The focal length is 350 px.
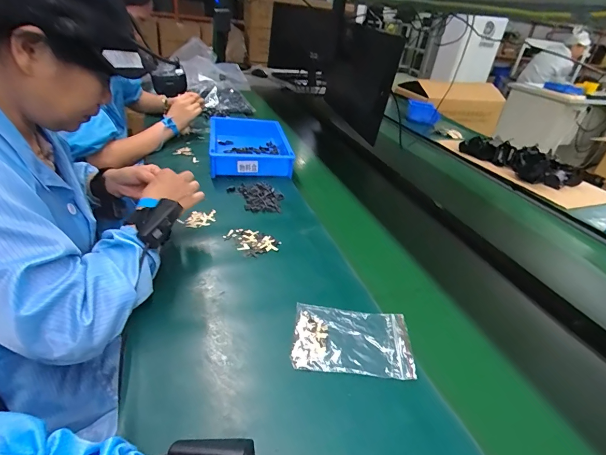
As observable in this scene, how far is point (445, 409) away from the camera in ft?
1.308

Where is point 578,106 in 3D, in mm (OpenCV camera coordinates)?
(1679, -738, 2131)

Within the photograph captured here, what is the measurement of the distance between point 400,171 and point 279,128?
37.6 centimetres

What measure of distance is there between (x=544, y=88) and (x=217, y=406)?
2.605 metres

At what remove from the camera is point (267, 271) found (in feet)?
1.862

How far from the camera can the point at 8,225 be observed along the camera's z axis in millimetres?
341

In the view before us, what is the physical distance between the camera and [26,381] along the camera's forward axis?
17.32 inches

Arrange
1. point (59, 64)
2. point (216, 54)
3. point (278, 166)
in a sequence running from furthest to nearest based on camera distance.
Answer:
point (216, 54) → point (278, 166) → point (59, 64)

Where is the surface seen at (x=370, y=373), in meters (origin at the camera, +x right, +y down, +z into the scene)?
(0.082, 0.178, 0.426)

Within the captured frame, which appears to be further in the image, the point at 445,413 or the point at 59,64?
the point at 445,413

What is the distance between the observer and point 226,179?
0.769 metres

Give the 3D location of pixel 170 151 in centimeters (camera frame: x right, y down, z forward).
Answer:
(-30.6, -17.5, 80.6)

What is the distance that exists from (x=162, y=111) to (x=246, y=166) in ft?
1.037

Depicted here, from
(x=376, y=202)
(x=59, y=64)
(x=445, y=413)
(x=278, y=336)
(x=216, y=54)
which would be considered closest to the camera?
(x=59, y=64)

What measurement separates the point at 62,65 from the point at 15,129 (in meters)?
0.110

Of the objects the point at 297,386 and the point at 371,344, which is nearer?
the point at 297,386

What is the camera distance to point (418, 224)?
1.048 metres

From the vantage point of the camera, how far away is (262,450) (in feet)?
1.152

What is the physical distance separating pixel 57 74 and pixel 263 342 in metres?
0.374

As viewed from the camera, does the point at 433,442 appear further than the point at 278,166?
No

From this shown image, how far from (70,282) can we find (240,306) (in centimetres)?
20.9

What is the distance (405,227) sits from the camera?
1074 millimetres

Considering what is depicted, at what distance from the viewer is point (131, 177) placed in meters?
0.586
